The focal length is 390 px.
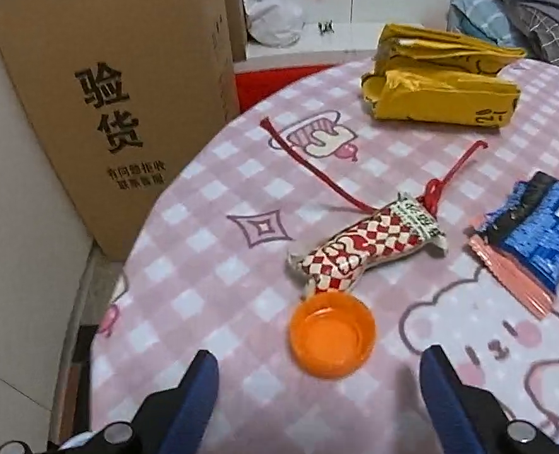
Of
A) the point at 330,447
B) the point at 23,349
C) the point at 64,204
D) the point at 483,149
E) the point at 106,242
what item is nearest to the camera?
the point at 330,447

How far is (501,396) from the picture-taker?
11.5 centimetres

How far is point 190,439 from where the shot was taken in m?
0.085

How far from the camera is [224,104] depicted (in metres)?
0.817

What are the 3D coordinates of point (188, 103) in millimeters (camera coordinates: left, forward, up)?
(191, 765, 258)

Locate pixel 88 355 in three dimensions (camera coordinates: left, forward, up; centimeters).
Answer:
(52.2, 91.1, -33.0)

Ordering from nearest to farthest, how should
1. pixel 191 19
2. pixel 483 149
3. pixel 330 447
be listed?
pixel 330 447, pixel 483 149, pixel 191 19

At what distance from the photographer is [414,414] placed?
0.382 ft

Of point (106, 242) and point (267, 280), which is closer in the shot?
point (267, 280)

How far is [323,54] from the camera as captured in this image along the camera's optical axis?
108.6cm

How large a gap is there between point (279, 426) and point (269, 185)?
4.80 inches

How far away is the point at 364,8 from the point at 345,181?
1335mm

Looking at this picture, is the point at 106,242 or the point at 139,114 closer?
the point at 139,114

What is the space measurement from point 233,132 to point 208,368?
167 mm

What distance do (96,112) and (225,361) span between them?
2.555ft

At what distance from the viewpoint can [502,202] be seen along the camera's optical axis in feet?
0.593

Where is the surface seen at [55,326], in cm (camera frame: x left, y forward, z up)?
(57.0, 83.8, -23.5)

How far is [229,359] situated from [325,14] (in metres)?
1.412

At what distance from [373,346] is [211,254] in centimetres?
8.4

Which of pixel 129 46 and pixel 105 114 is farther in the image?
pixel 105 114

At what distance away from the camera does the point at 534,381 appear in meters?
0.116

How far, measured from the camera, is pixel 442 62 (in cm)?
19.9

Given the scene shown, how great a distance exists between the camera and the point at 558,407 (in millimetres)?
107
